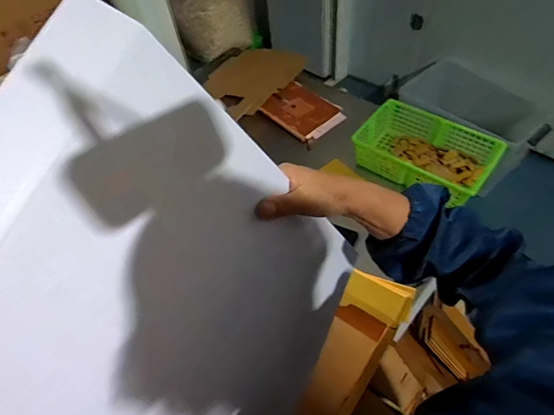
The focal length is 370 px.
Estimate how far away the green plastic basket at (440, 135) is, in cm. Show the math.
Edges: (362, 124), (487, 178)
Physical span ≈ 37.4 cm
Span in pixels = √((487 - 362)² + (178 - 124)²) = 136 px
Distance = focal length · physical span / span in pixels = 370 · 37.4 / 136 = 101.8 cm
